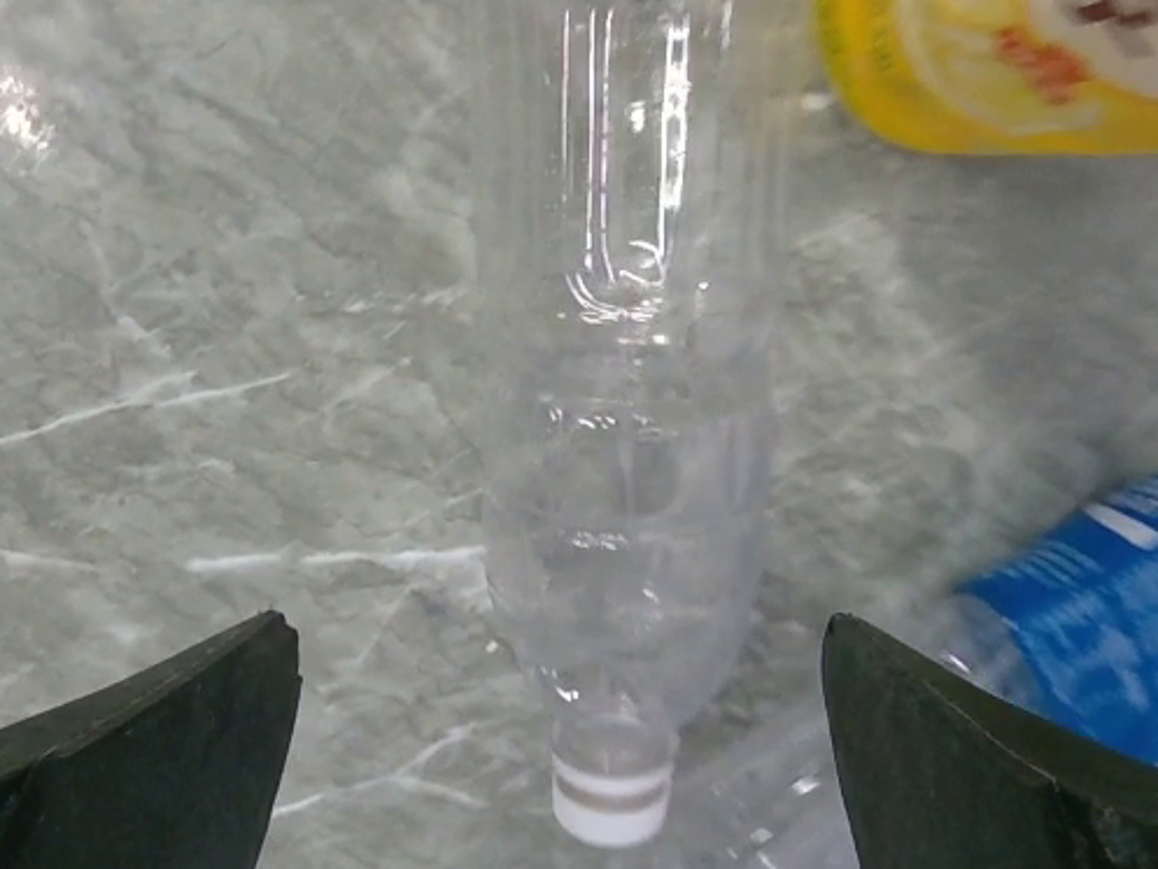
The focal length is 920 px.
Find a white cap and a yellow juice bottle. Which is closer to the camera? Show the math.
White cap: pixel (609, 811), depth: about 22.0 cm
Yellow juice bottle: pixel (956, 64), depth: about 15.4 cm
Comparison: 15.4 < 22.0
Closer: yellow juice bottle
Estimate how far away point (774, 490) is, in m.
0.25
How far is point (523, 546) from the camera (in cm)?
24.3
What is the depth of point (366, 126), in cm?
20.1
